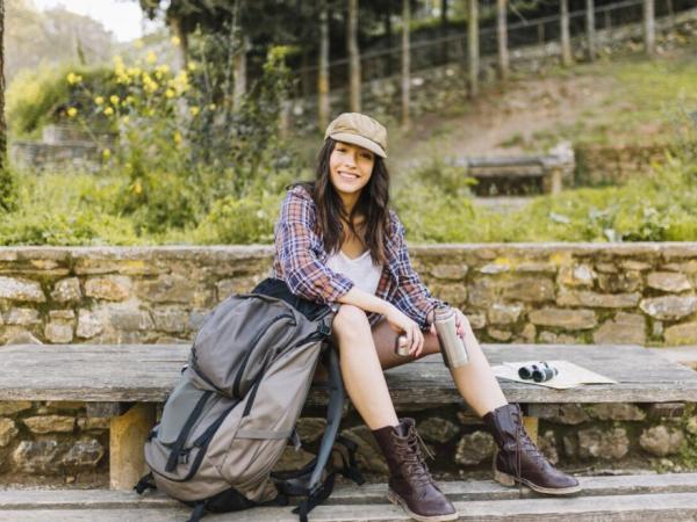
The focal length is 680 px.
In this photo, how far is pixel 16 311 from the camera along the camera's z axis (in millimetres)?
3713

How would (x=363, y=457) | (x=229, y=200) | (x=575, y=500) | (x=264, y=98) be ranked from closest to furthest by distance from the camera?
1. (x=575, y=500)
2. (x=363, y=457)
3. (x=229, y=200)
4. (x=264, y=98)

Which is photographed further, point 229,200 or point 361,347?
point 229,200

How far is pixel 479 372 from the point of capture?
8.11 feet

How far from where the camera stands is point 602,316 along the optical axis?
12.8 ft

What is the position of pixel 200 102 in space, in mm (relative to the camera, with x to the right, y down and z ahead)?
(-1251, -1341, 5750)

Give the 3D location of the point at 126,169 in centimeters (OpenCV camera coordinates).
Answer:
(-161, -66, 495)

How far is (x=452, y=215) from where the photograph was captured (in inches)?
192

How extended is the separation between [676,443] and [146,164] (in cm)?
389

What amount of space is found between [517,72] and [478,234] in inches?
658

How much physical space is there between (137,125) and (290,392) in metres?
3.56

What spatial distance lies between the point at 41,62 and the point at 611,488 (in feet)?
55.0

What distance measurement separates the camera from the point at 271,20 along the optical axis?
12304 mm

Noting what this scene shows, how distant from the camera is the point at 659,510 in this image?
2.26 metres

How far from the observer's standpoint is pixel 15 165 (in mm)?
4916

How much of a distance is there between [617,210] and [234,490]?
3549mm

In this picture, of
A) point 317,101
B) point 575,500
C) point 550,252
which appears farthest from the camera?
point 317,101

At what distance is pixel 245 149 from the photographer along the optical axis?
5708 millimetres

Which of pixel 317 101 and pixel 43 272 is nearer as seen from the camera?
pixel 43 272

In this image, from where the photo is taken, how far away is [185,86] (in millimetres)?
5577

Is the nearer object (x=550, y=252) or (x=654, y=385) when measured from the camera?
(x=654, y=385)

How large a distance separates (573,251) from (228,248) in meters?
1.96

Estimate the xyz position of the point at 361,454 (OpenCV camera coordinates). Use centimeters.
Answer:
(6, 93, 324)
